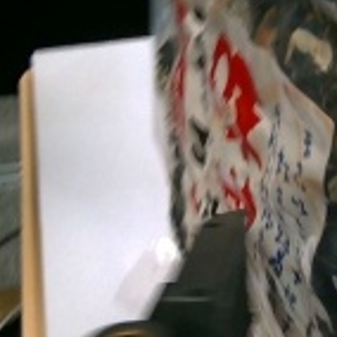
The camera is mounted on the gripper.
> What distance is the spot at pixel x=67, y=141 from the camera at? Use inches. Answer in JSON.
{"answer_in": 17.1}
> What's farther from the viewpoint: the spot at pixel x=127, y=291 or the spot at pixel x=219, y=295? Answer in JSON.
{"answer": "spot at pixel x=127, y=291"}
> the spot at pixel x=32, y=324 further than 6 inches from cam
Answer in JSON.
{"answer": true}
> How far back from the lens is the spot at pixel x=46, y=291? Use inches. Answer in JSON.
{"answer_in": 13.0}
